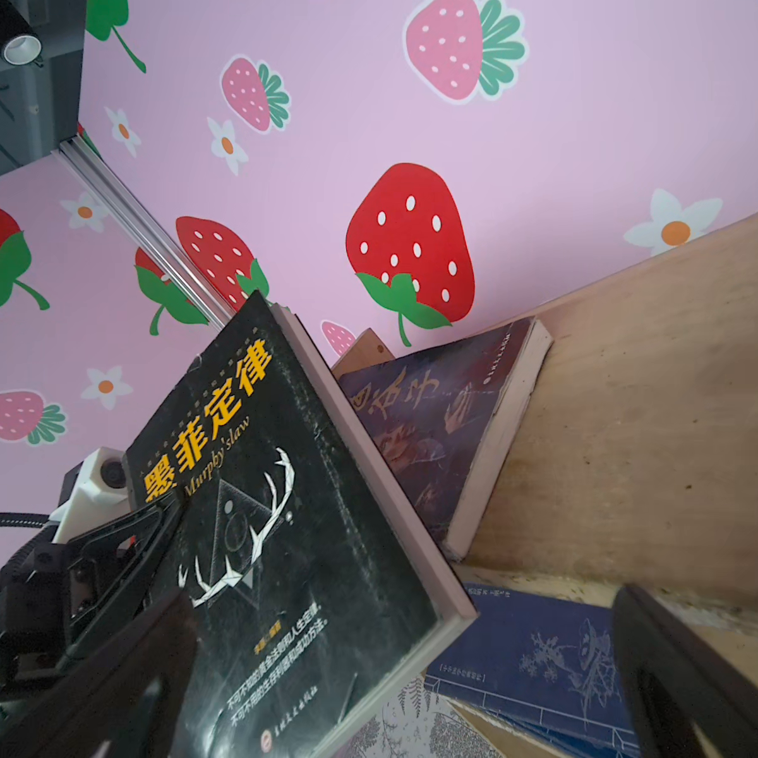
After a 90-degree clockwise rotation of the image, is the navy book at x=527, y=664 positioned above or below the black book at x=304, y=559?
Answer:
below
If the picture were reflected across its vertical centre line, is the black book at x=304, y=559 then to the left or right of the navy book at x=527, y=664?
Answer:
right
If the lens is focused on the navy book at x=527, y=664, should I tell the photographer to turn the focus farther or nearer to sharpen the black book at x=304, y=559?
Answer:
nearer
